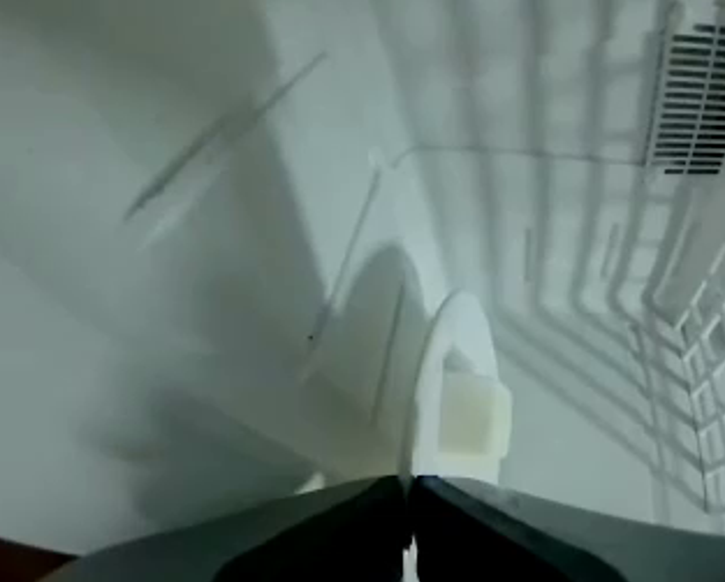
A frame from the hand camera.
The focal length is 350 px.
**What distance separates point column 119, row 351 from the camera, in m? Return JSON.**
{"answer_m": 0.068}

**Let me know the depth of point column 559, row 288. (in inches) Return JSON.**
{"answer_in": 10.0}

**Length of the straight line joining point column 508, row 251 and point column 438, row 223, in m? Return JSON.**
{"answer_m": 0.056}

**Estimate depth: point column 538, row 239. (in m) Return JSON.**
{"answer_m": 0.226}

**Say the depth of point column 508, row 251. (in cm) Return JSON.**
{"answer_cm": 23.9}

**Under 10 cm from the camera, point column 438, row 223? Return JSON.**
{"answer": false}

